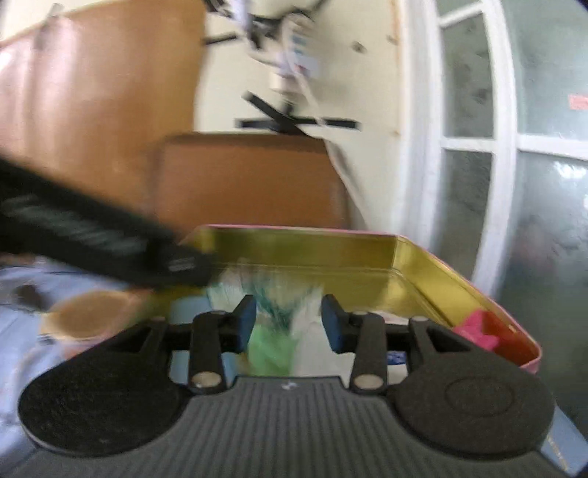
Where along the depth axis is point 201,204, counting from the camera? 449mm
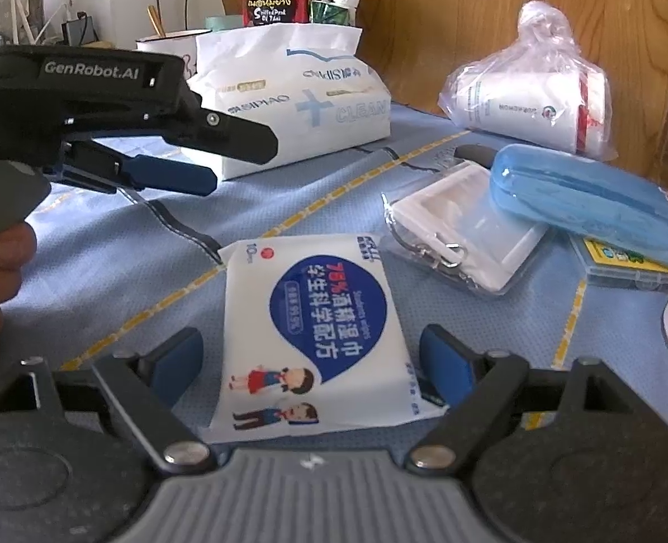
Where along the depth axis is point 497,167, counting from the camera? 226mm
